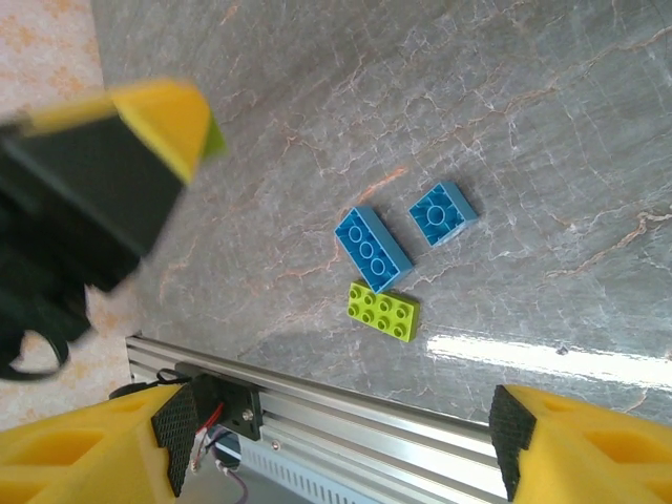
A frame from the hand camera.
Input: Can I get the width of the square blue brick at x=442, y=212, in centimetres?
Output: 3.7 centimetres
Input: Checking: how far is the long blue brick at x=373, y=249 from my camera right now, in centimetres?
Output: 31.6 centimetres
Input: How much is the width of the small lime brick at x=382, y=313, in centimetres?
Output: 3.3 centimetres
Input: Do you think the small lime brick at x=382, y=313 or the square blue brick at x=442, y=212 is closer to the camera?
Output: the square blue brick
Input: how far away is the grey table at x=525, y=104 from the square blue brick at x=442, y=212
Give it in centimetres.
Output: 8.3 centimetres
